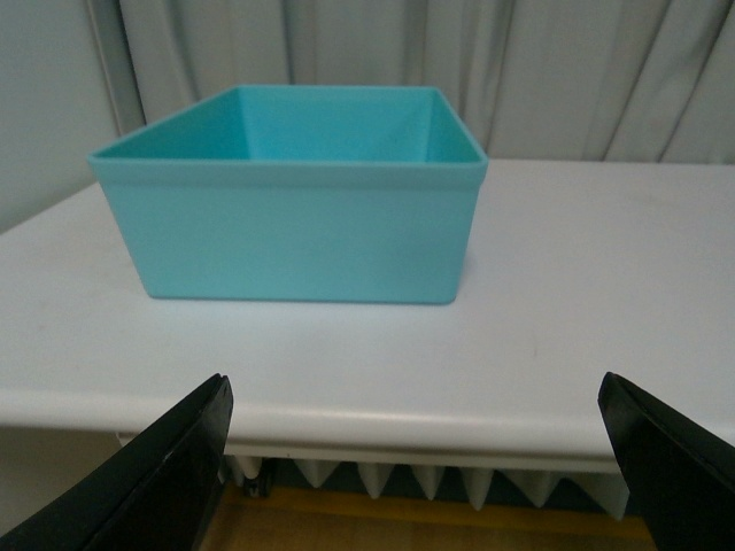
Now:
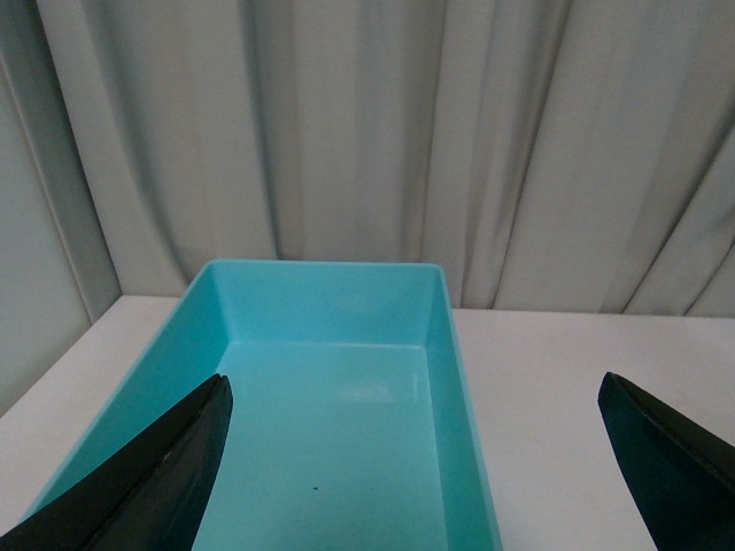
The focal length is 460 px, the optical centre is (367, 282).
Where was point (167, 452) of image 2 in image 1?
on the gripper
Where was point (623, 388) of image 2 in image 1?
on the gripper
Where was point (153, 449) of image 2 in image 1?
on the gripper
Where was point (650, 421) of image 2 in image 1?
on the gripper
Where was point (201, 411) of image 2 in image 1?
on the gripper
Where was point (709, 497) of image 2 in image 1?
on the gripper
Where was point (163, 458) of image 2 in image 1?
on the gripper
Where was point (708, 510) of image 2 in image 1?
on the gripper
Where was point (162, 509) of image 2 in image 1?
on the gripper
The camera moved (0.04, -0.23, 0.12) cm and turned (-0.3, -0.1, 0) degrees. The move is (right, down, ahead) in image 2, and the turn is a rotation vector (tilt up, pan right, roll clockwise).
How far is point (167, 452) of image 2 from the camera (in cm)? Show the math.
Same point in image 1: it moves with the camera, so can't triangulate
Depth by eye ≈ 7.4 cm
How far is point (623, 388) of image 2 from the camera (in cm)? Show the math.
Same point in image 1: it moves with the camera, so can't triangulate
Depth by eye ≈ 9.3 cm
